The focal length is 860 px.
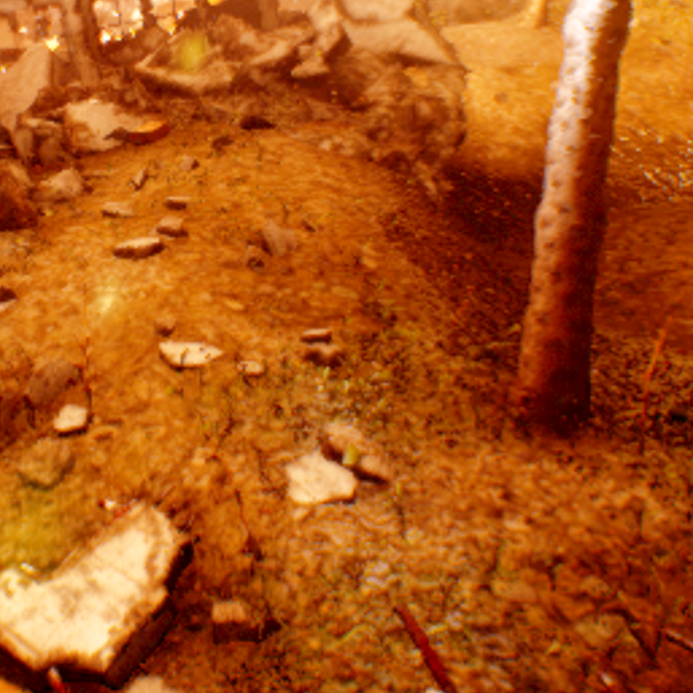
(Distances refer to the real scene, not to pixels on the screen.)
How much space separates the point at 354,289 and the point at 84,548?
486 cm

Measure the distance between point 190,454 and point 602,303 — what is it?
6.72 m

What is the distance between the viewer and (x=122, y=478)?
5811 mm

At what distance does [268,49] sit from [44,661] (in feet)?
38.4

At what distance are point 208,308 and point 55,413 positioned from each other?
6.48 feet

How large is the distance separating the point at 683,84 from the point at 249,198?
9674 millimetres

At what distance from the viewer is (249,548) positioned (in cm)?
495

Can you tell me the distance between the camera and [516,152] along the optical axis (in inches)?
591

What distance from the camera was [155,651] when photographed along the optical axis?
469 centimetres

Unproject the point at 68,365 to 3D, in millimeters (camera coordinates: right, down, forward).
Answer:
(-2224, 157, 6787)

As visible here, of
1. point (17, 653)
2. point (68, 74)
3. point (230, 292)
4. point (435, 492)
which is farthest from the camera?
point (68, 74)

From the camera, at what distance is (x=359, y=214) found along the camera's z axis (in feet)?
36.7

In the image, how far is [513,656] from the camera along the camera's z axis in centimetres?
465

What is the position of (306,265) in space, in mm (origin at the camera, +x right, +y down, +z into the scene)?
(-472, -904, 9507)

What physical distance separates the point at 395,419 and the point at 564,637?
2.14 meters

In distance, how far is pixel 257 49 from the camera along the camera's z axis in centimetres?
1506

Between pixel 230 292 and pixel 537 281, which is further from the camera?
pixel 230 292

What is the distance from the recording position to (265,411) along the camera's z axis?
21.3 ft

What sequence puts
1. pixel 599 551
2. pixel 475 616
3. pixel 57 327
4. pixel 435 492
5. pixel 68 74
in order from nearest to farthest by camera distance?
1. pixel 475 616
2. pixel 599 551
3. pixel 435 492
4. pixel 57 327
5. pixel 68 74

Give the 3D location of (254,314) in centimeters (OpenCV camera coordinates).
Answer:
(-88, -32, 816)

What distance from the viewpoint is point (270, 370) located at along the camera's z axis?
7151 mm

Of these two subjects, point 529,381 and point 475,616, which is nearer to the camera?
point 475,616
